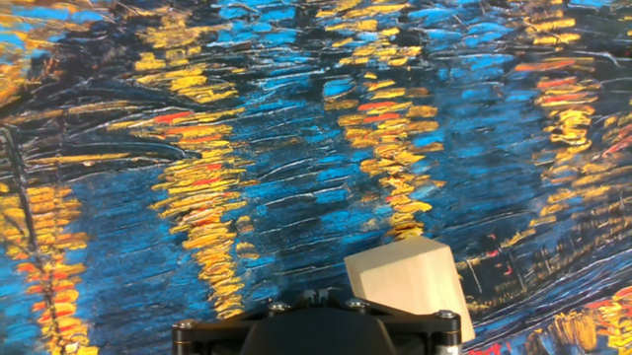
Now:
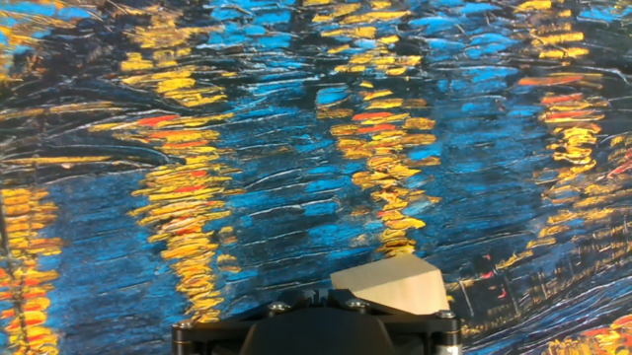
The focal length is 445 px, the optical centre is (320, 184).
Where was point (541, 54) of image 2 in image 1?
[535, 41]
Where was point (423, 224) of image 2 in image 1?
[429, 207]
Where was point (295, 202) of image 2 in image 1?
[307, 191]
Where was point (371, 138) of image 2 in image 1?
[377, 127]
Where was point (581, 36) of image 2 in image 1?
[572, 23]
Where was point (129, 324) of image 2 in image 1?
[155, 313]
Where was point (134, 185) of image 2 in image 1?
[154, 180]
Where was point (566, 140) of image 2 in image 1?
[562, 122]
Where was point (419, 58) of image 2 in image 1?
[419, 49]
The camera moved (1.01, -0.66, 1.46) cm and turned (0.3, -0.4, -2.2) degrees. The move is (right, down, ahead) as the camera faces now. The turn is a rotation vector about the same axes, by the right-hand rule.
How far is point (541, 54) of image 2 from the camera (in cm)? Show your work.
Match in image 1: (535, 41)
Lens distortion: small
With the camera's turn undone = (535, 41) rotated by (-0.3, 0.4, 2.2) degrees = (544, 52)
Parallax in x = 544 - 541 = 3 px, too small to triangulate
Estimated depth: about 32.6 cm
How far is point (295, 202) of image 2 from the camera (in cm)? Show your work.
Match in image 1: (307, 191)
Lens distortion: small
With the camera's turn undone = (307, 191) rotated by (-0.3, 0.4, 2.2) degrees = (310, 193)
Parallax in x = 310 - 295 = 15 px
Pixels from centre = 310 - 320 = -10 px
Depth = (focal length * move right - pixels from centre * move ahead) / parallax = (445 * 1.01 - (-10) * 1.46) / 15 = (449.45 - (-14.6)) / 15 = 464.05 / 15 = 30.9 cm
